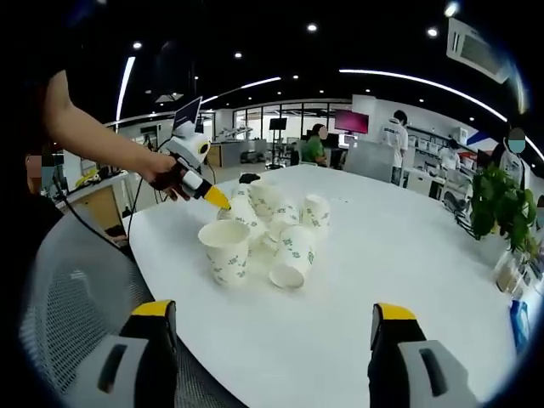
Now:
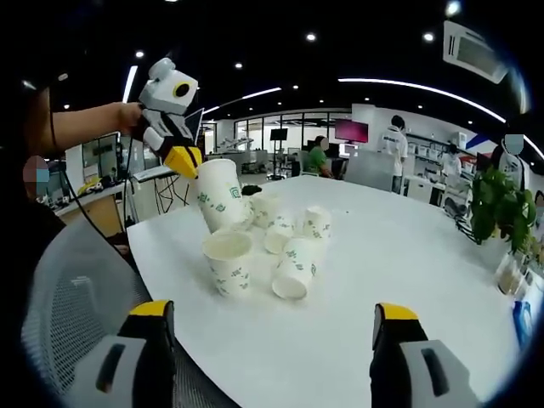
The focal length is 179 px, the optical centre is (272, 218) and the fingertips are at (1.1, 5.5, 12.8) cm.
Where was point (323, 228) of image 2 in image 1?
[322, 216]
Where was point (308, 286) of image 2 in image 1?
[305, 274]
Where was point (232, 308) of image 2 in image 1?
[229, 296]
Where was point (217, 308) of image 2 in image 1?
[213, 297]
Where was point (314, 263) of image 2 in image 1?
[311, 251]
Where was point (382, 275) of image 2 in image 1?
[379, 266]
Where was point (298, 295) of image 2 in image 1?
[296, 284]
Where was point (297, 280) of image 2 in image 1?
[295, 268]
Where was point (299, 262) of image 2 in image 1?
[296, 250]
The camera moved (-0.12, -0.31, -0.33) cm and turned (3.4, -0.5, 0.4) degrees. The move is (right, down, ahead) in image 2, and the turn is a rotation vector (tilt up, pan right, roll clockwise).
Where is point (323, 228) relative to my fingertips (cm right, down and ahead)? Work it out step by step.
Same point in image 1: (322, 216)
Lens distortion: small
With the camera's turn undone = (322, 216) rotated by (-3.4, 0.5, -0.4) degrees = (324, 226)
Parallax in y = 226 - 228 = -2 px, too small to triangulate
Depth by eye: about 36.3 cm
Right of the camera: about 10.5 cm
Down from the camera: about 2.0 cm
From the fingertips = (right, down, depth) - fingertips = (10.5, 2.0, 36.3) - (1.1, 5.5, 12.8) = (9.4, -3.5, 23.5) cm
Between the fingers? no
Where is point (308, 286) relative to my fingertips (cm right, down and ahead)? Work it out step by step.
Same point in image 1: (305, 274)
Lens distortion: small
With the camera's turn undone = (305, 274) rotated by (-3.4, 0.5, -0.4) degrees = (308, 286)
Parallax in x = 308 - 308 = 0 px, too small to triangulate
Depth by eye: about 23.5 cm
Right of the camera: about 4.9 cm
Down from the camera: about 9.4 cm
From the fingertips = (right, down, depth) - fingertips = (4.9, 9.4, 23.5) - (1.1, 5.5, 12.8) = (3.8, 3.9, 10.7) cm
Between the fingers? no
